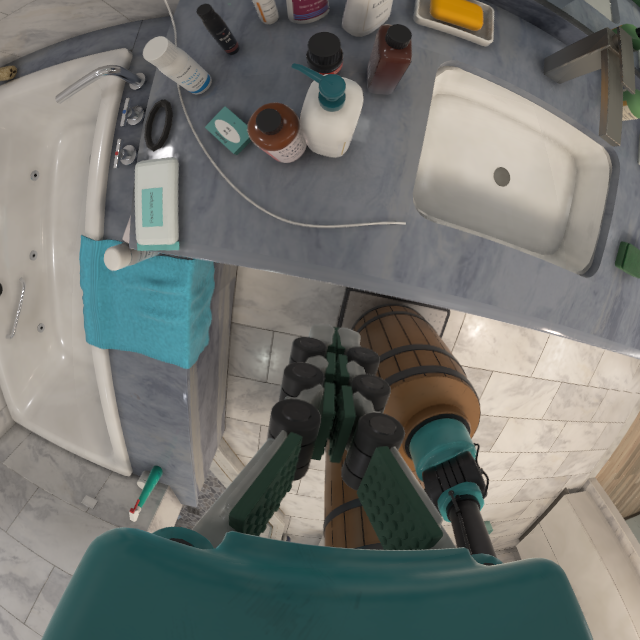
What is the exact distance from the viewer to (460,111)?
1.806 ft

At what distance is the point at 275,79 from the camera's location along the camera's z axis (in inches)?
16.69

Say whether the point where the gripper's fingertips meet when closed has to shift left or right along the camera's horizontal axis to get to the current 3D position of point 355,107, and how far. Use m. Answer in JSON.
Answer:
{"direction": "right", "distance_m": 0.035}

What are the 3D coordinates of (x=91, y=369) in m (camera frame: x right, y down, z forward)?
(-1.252, 0.271, 1.402)

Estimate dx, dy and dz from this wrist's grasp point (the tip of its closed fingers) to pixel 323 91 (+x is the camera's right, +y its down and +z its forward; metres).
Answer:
(-0.002, -0.240, 0.102)

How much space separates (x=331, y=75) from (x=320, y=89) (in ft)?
0.06

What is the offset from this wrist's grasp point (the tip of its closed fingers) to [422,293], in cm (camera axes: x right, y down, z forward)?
(18.2, -6.8, 40.8)

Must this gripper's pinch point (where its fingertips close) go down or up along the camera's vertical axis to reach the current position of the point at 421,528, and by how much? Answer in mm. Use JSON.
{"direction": "down", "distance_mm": 28}

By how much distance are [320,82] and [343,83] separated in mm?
22

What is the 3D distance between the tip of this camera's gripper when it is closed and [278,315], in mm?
1365

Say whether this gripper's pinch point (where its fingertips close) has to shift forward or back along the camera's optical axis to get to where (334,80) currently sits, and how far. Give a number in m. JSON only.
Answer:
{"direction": "forward", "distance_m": 0.097}

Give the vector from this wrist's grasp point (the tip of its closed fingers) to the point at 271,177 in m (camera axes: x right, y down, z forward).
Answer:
(-0.087, -0.259, 0.342)

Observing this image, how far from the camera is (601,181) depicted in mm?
487

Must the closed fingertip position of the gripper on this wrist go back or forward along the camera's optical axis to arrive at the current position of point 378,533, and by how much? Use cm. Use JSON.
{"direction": "back", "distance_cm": 7.4}

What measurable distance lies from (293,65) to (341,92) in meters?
0.06

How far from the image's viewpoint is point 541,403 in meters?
1.67

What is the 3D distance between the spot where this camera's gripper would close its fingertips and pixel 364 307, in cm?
116.8

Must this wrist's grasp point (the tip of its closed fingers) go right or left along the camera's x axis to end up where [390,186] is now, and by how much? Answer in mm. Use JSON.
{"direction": "right", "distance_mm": 113}

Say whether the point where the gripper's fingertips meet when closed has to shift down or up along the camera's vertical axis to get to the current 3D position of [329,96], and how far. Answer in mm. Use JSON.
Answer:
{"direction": "up", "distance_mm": 236}

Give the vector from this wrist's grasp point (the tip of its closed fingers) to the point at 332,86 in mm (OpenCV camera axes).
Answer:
(7, -245, 99)
